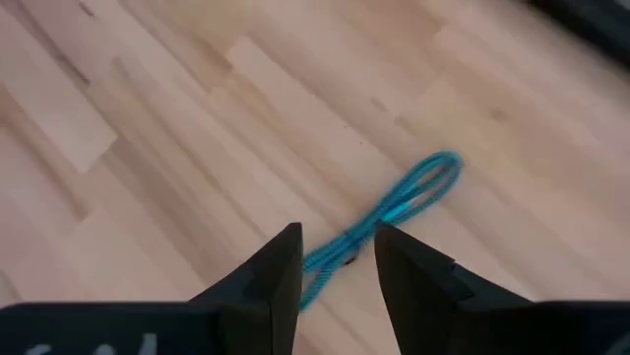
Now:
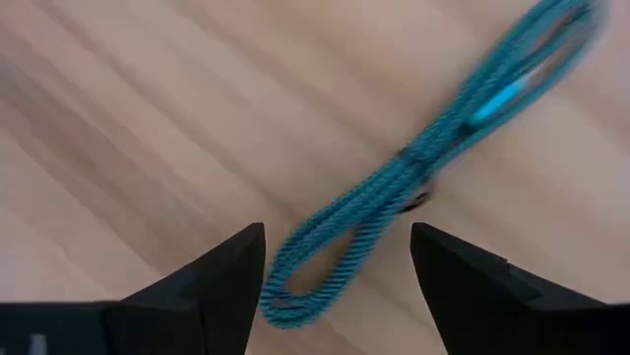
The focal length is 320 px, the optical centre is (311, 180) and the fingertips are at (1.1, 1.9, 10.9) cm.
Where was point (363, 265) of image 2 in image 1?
[320, 293]
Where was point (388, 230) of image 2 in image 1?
[335, 274]
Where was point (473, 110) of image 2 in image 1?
[384, 213]
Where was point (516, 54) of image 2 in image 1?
[411, 185]
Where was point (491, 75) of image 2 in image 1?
[395, 195]
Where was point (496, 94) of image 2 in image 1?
[397, 206]
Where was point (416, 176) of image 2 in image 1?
[351, 245]
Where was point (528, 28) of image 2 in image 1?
[418, 171]
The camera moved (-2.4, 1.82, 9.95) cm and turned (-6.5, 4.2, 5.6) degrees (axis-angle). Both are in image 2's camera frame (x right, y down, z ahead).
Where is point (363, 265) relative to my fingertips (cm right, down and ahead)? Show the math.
In image 1: (320, 293)
Lens distortion: small
With the camera's turn undone = (320, 293) rotated by (6.5, -4.2, -5.6) degrees = (306, 253)
Disparity in x = 306 - 363 = -57 px
Pixels from centre = 306 - 311 = -5 px
Depth = (focal length * move right - pixels from centre * move ahead) / disparity = (320 * (-2.4) - (-5) * 9.95) / (-57) = (-768 - (-49.75)) / (-57) = -718.25 / (-57) = 12.6 cm
Right of the camera = (x - centre x) * depth / focal length = (363 - 311) * 12.6 / 320 = 2.0 cm
Down from the camera = (y - centre y) * depth / focal length = (265 - 180) * 12.6 / 320 = 3.3 cm
Offset = (right, down, depth) - fingertips = (2.0, 3.3, 12.6) - (1.1, 1.9, 10.9) = (0.9, 1.4, 1.7) cm
Would closing now pinch that exact spot? no
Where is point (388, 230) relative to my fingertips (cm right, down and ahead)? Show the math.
In image 1: (335, 274)
Lens distortion: small
With the camera's turn undone = (335, 274) rotated by (6.5, -4.2, -5.6) degrees = (318, 234)
Disparity in x = 318 - 388 = -70 px
Pixels from centre = 318 - 311 = 7 px
Depth = (focal length * move right - pixels from centre * move ahead) / disparity = (320 * (-2.4) - 7 * 9.95) / (-70) = (-768 - 69.65) / (-70) = -837.65 / (-70) = 12.0 cm
Right of the camera = (x - centre x) * depth / focal length = (388 - 311) * 12.0 / 320 = 2.9 cm
Down from the camera = (y - centre y) * depth / focal length = (230 - 180) * 12.0 / 320 = 1.9 cm
Offset = (right, down, depth) - fingertips = (2.9, 1.9, 12.0) - (1.1, 1.9, 10.9) = (1.8, 0.0, 1.1) cm
Would closing now pinch that exact spot? maybe
